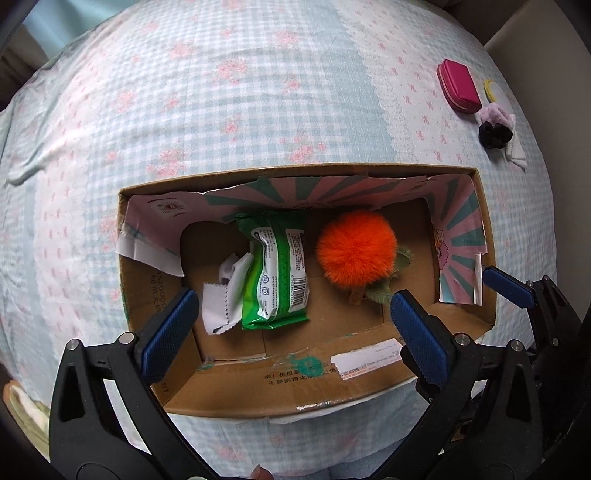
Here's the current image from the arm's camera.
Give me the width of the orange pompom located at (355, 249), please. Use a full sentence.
For the orange pompom located at (355, 249), the width is 7.1 cm.

